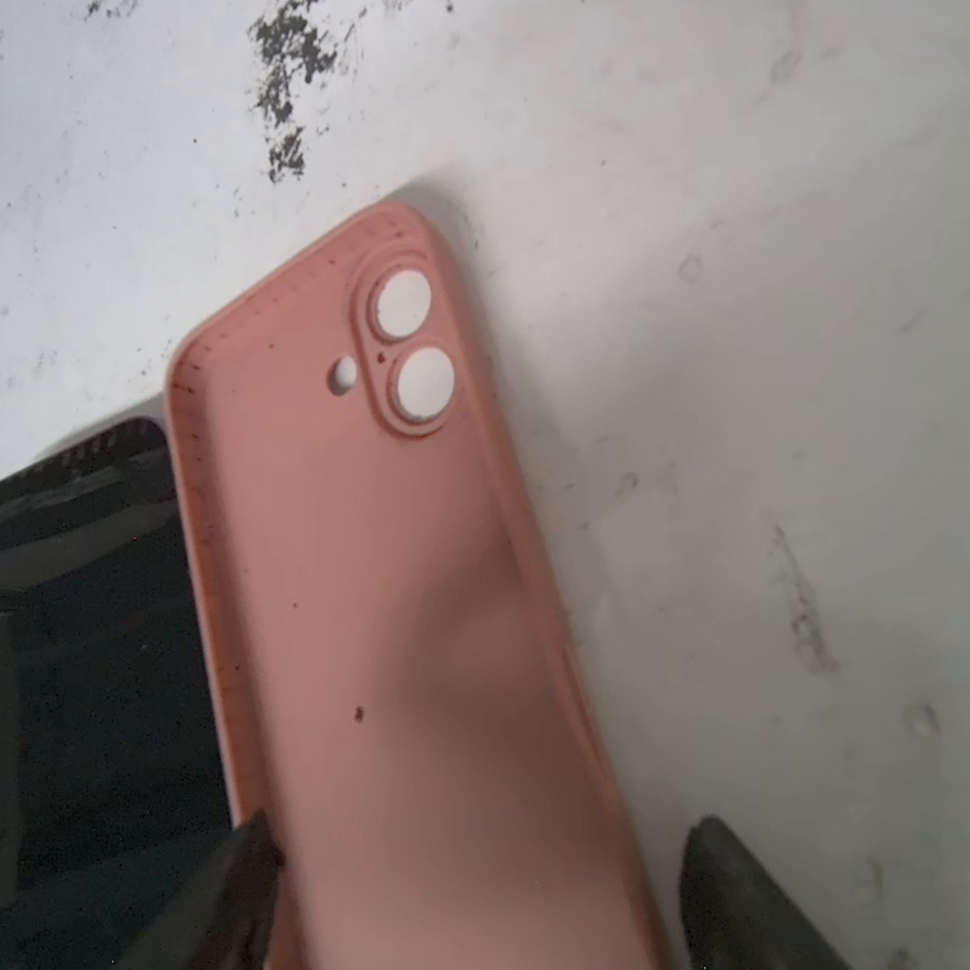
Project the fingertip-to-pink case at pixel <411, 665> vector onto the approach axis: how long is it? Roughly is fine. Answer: 3 centimeters
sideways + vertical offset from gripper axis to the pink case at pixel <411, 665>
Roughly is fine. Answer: 1 centimeter left and 1 centimeter up
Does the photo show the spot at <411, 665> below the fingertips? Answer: no
